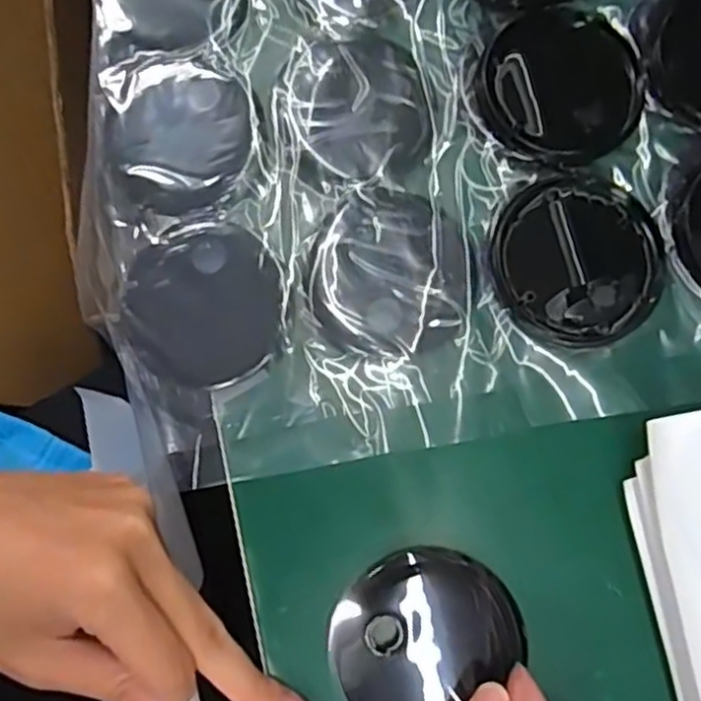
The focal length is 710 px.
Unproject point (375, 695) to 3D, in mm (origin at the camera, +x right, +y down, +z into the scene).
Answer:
(11, 148, 308)

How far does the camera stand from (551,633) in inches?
12.06

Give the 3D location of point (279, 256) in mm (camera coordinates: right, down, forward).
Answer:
(-31, -42, 318)

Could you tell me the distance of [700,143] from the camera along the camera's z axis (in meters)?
0.33

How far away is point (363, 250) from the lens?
322 mm

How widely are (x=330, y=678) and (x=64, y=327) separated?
1.084 ft

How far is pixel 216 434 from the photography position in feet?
1.03

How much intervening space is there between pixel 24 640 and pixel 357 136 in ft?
0.82

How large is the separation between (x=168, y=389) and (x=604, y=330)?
0.20 meters

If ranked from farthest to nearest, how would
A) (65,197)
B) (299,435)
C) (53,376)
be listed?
(65,197), (53,376), (299,435)

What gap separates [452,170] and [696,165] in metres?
0.11

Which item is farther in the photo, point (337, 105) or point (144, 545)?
point (337, 105)

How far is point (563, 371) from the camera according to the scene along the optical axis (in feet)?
1.03

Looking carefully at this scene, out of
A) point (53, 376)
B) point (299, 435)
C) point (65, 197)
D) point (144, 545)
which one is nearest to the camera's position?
point (144, 545)

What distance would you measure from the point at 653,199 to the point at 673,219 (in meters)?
0.01

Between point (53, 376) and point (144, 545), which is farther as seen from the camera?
point (53, 376)

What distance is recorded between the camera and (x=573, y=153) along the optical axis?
0.33 metres

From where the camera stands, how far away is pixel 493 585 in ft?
1.03

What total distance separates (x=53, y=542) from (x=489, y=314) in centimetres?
20.0

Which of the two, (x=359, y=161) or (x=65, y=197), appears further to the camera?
(x=65, y=197)

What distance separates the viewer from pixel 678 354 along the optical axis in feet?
1.05

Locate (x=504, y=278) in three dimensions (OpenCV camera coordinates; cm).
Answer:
(7.0, -3.3, 32.0)

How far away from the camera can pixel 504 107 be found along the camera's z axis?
33.1 cm
